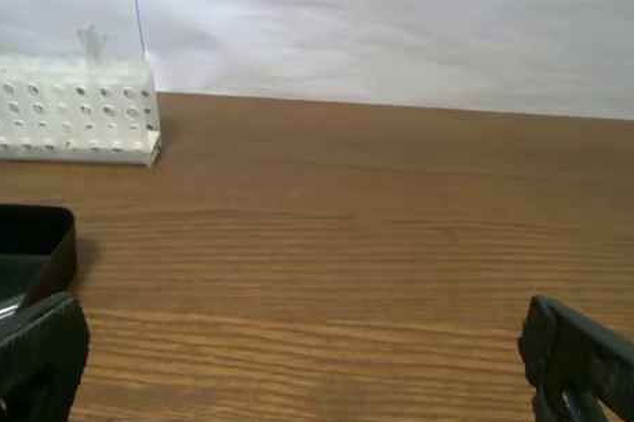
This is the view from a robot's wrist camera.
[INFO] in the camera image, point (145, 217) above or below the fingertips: above
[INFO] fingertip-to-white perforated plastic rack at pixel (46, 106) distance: 16.9 inches
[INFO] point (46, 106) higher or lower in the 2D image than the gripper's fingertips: higher
